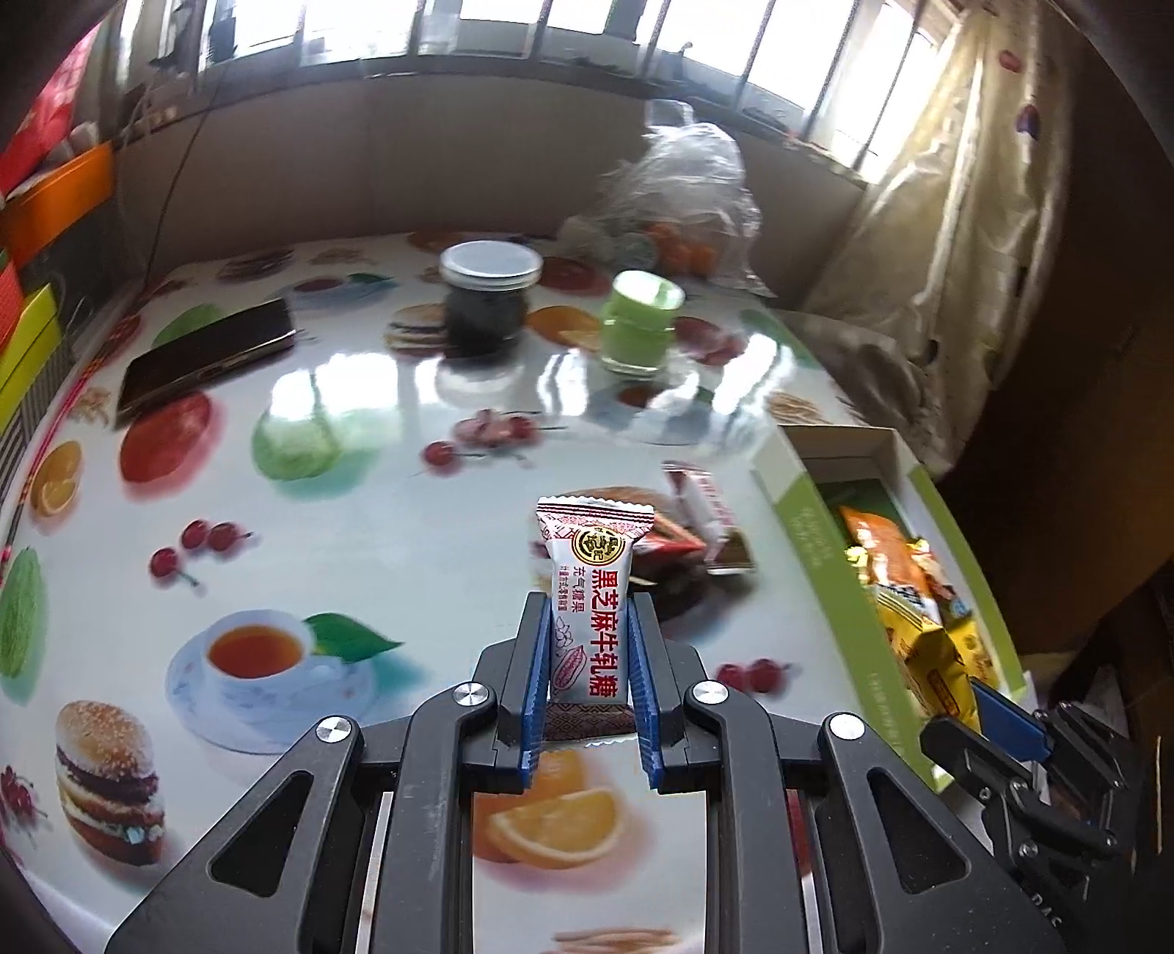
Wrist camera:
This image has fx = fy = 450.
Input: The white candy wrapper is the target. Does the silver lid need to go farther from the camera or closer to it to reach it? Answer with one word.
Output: closer
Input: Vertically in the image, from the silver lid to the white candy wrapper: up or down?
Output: down
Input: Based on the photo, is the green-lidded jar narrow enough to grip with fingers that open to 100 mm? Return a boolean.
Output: true
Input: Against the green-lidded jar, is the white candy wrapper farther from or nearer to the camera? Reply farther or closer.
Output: closer
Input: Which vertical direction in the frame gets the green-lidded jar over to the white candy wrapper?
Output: down
